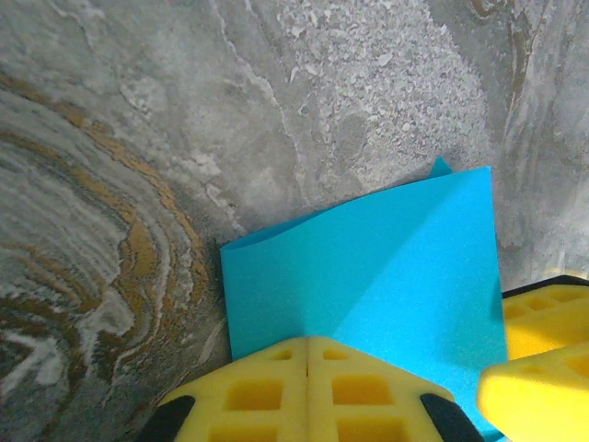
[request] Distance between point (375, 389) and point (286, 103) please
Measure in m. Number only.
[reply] 0.061
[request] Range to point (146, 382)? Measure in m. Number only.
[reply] 0.069
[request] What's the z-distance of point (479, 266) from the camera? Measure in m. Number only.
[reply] 0.123
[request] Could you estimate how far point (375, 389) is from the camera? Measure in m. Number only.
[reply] 0.070
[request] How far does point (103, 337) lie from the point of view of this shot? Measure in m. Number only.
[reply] 0.063
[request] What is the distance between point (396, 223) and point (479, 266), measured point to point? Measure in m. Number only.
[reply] 0.041
